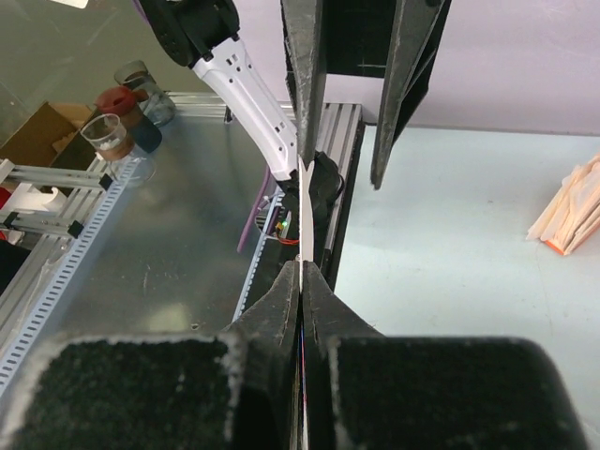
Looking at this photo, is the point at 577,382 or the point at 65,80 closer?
the point at 577,382

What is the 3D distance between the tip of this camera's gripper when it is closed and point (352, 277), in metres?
0.460

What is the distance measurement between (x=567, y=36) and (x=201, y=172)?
710 millimetres

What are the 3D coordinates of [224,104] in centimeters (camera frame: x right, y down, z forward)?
(-19.2, -29.6, 88.2)

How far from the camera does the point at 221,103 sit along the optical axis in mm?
885

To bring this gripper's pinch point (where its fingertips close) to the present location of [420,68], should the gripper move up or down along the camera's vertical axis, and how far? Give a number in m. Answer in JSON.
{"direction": "up", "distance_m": 0.093}

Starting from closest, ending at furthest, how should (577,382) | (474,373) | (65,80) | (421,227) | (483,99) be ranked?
1. (474,373)
2. (577,382)
3. (421,227)
4. (483,99)
5. (65,80)

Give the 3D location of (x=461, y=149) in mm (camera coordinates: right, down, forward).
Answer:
(306, -151, 708)

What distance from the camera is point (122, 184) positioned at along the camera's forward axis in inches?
31.30

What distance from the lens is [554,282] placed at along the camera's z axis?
54.1 cm

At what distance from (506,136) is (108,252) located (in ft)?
2.640

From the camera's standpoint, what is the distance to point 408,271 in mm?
588

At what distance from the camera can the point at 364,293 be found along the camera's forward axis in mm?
580

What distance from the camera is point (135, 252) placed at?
0.691 m

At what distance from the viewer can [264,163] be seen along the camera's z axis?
0.764m

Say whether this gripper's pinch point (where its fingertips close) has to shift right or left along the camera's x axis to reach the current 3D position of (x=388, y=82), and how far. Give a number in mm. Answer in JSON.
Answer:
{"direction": "right", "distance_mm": 37}

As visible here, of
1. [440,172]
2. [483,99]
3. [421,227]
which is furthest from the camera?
[483,99]

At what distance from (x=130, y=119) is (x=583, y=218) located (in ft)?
2.730

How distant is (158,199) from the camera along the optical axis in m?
0.757

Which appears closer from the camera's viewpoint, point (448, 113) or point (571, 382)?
point (571, 382)

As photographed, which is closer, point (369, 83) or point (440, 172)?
point (440, 172)

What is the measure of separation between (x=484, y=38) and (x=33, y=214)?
950mm

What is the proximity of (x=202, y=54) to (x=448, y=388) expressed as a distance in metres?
0.480

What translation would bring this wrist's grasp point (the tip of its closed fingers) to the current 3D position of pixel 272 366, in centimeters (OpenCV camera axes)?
(-0.2, -0.1, -10.7)

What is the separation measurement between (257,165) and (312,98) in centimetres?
61.5

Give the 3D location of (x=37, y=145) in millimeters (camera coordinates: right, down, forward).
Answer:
(-873, -267, 1188)

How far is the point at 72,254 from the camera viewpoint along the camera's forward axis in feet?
2.326
